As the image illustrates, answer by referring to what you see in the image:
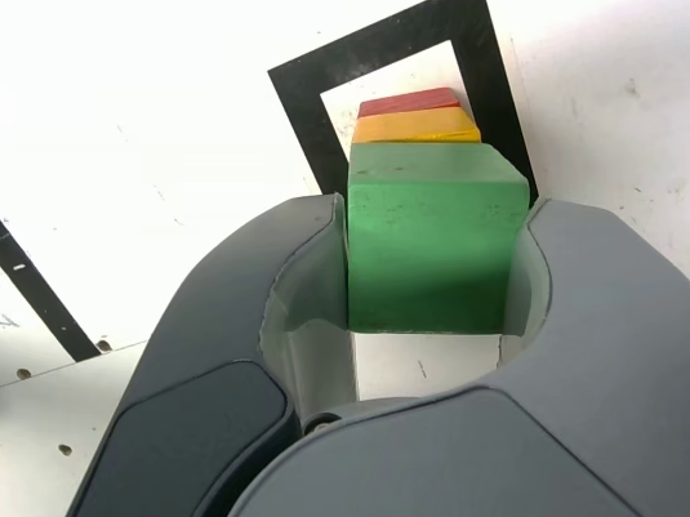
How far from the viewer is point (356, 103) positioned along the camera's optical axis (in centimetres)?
22.7

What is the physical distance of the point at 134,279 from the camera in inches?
11.05

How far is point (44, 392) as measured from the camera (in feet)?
1.073

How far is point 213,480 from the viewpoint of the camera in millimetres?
61

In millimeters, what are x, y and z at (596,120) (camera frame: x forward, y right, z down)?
(223, 112, -62)

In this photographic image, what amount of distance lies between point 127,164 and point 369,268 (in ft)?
0.614

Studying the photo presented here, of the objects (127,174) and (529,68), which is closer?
(529,68)

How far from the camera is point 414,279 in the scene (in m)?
0.109

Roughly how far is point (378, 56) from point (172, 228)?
13.7 centimetres

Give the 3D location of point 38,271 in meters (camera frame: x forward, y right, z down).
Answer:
(0.284, -0.175, 0.007)

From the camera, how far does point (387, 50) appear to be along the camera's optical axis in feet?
0.709

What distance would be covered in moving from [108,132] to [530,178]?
205mm

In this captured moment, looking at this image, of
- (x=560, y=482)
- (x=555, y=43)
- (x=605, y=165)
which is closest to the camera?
(x=560, y=482)

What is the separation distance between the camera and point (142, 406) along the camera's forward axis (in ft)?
0.233

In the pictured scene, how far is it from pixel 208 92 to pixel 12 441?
0.294 metres

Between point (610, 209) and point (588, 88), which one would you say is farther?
point (610, 209)

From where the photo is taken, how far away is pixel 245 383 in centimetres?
7.3
